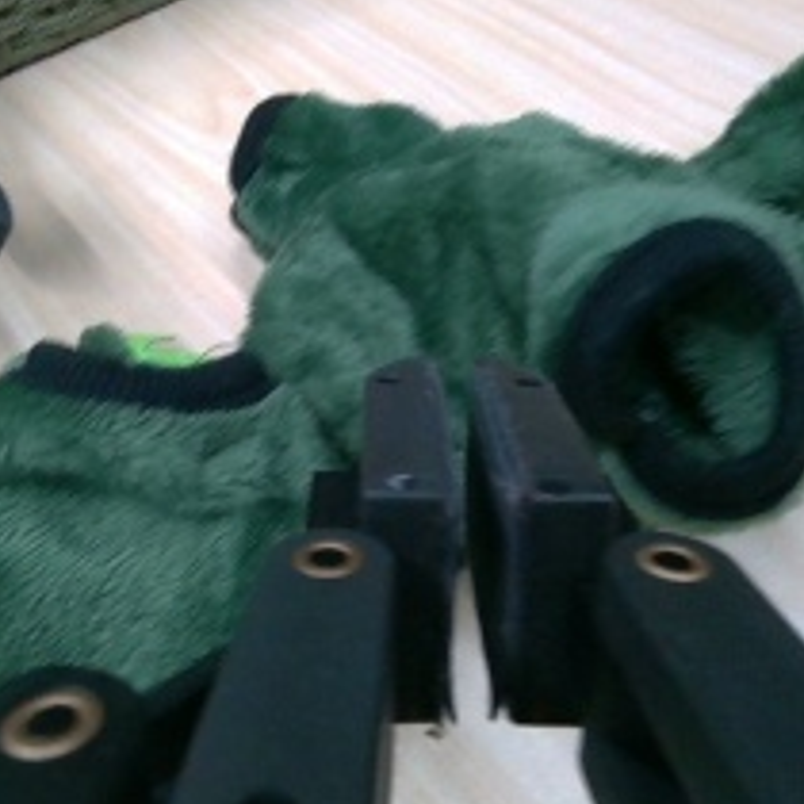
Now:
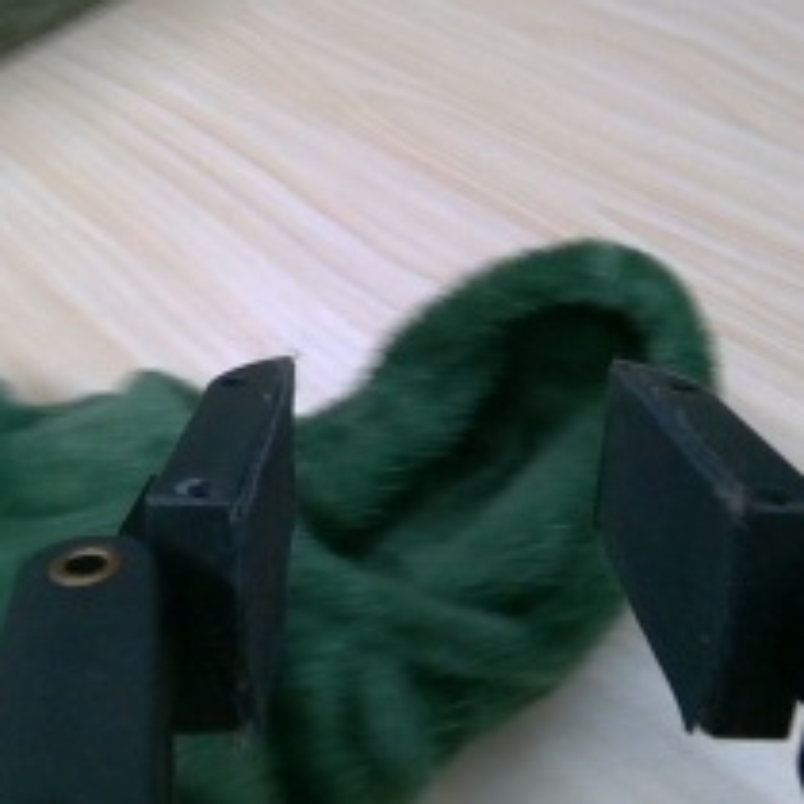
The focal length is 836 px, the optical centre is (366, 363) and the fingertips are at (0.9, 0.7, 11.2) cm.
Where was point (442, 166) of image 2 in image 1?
[725, 30]
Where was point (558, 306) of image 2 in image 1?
out of view
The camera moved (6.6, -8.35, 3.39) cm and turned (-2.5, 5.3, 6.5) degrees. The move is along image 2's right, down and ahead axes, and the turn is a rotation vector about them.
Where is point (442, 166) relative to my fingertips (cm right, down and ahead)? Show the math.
Match in image 1: (725, 30)
Lens distortion: small
With the camera's turn undone = (725, 30) rotated by (2.5, -5.3, -6.5) degrees = (602, -35)
Disparity in y = -35 − 166 = -201 px
Pixels from centre = -35 − 363 = -398 px
Depth = (focal length × move down − pixels from centre × move ahead) / disparity = (836 × (-8.35) − (-398) × 3.39) / (-201) = (-6980.6 − (-1349.22)) / (-201) = -5631.38 / (-201) = 28.0 cm
Right of the camera = (x − centre x) × depth / focal length = (442 − 366) × 28.0 / 836 = 2.5 cm
Down from the camera = (y − centre y) × depth / focal length = (166 − 363) × 28.0 / 836 = -6.6 cm
Offset = (right, down, depth) − fingertips = (2.5, -6.6, 28.0) − (0.9, 0.7, 11.2) = (1.6, -7.3, 16.8) cm
If I closed now, would that point be between the fingertips? no
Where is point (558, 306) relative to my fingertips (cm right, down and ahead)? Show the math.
Match in image 1: out of view, so can't triangulate
Depth by eye ≈ 16.5 cm
Right of the camera = (x − centre x) × depth / focal length = (558 − 366) × 16.5 / 836 = 3.8 cm
Down from the camera = (y − centre y) × depth / focal length = (306 − 363) × 16.5 / 836 = -1.1 cm
Offset = (right, down, depth) − fingertips = (3.8, -1.1, 16.5) − (0.9, 0.7, 11.2) = (2.9, -1.8, 5.3) cm
If I closed now, would that point be between the fingertips? no
